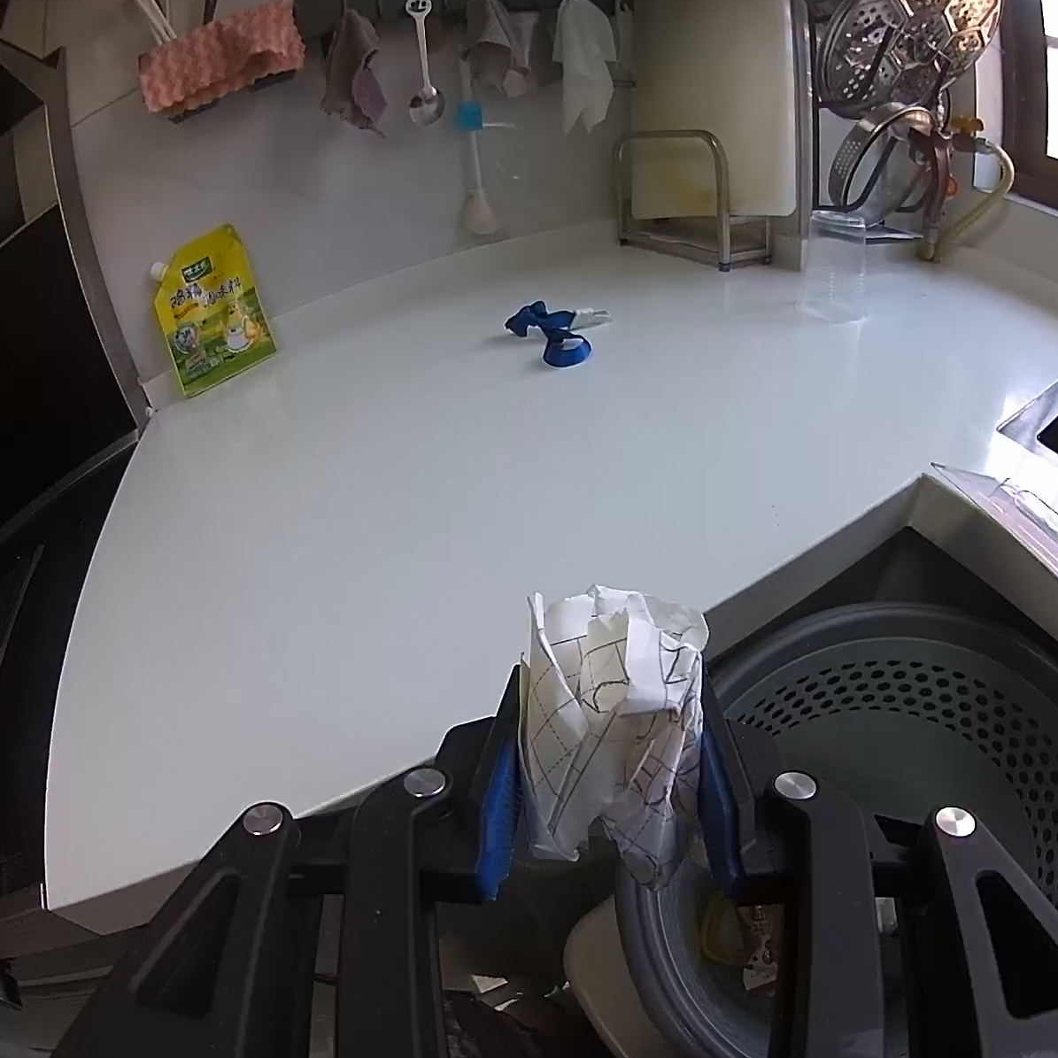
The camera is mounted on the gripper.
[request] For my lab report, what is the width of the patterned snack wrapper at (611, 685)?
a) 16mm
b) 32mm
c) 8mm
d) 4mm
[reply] b
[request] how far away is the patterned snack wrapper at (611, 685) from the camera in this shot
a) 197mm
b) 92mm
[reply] b
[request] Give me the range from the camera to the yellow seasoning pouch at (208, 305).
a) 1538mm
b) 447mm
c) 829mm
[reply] b
